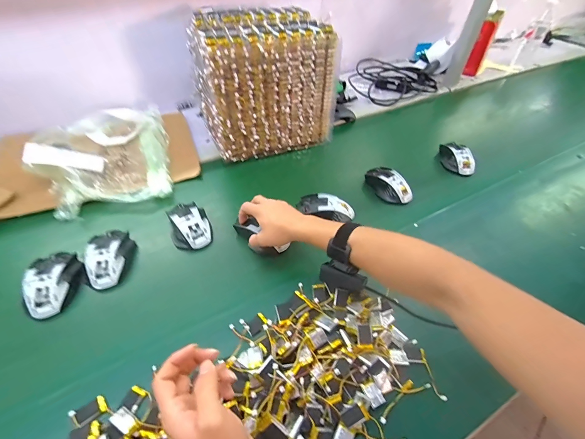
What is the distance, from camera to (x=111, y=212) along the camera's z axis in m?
0.64

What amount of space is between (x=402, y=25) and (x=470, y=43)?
32.1 cm

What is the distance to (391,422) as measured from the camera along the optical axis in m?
0.38

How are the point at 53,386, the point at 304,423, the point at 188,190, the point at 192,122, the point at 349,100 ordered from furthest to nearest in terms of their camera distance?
the point at 349,100 > the point at 192,122 > the point at 188,190 > the point at 53,386 > the point at 304,423

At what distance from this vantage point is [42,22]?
28.76 inches

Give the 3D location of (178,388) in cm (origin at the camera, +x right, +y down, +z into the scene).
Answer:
(-11.6, 17.3, 31.0)

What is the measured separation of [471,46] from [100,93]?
1.20 m

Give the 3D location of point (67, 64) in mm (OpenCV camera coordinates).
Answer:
(-593, -408, 796)

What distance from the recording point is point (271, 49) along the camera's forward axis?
611 millimetres

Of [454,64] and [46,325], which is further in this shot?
[454,64]

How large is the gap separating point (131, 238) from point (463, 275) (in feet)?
1.88

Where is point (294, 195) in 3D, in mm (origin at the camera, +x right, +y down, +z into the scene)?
(5, -66, 810)

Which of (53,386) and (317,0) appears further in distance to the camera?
(317,0)

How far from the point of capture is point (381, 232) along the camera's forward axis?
0.40 metres

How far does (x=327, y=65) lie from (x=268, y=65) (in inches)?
6.00

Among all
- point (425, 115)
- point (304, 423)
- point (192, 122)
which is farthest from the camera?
point (425, 115)

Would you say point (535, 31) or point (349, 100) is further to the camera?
point (535, 31)

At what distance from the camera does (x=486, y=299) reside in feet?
0.98

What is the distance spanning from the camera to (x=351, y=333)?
430 millimetres

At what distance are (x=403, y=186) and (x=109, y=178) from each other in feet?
2.12

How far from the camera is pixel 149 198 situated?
637mm

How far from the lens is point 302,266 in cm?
58.0

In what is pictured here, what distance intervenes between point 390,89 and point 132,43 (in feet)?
2.67
